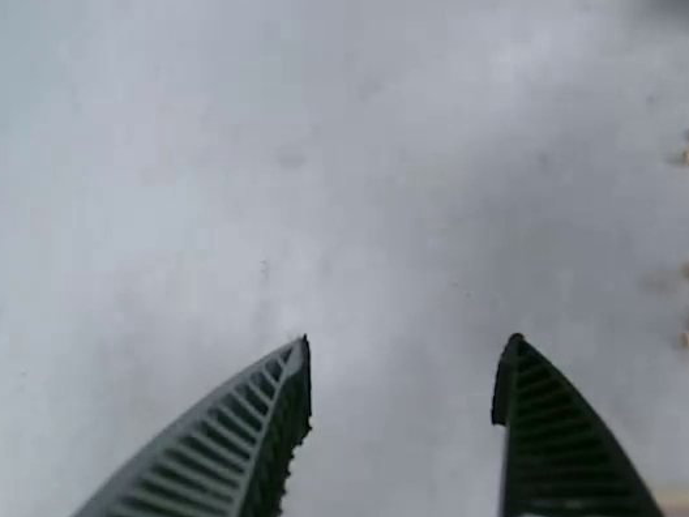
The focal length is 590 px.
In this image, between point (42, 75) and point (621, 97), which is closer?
point (621, 97)

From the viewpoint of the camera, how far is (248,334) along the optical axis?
6.99 inches

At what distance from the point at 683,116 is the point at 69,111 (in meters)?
0.21

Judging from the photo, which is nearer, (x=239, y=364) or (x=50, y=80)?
(x=239, y=364)

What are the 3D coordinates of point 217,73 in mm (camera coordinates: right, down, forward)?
(-46, -66, 211)

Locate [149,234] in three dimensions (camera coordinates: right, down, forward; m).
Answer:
(-0.067, -0.008, 0.202)

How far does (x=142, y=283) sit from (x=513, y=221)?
121mm

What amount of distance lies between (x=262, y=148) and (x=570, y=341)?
0.11 metres

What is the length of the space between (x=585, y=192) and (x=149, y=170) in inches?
5.68

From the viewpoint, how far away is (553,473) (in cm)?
8.7

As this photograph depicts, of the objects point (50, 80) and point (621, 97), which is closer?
point (621, 97)

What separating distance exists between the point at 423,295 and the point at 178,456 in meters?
0.09

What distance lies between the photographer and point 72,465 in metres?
0.19

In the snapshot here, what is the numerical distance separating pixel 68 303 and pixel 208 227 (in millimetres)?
58

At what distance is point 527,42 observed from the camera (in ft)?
0.56

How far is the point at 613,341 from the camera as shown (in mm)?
143

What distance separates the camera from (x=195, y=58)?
217 millimetres

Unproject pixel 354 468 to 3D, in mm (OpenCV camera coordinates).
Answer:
(3, 55, 156)

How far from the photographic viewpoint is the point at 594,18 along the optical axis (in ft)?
0.55

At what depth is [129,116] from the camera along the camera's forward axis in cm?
22.1

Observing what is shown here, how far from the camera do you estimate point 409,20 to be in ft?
0.62
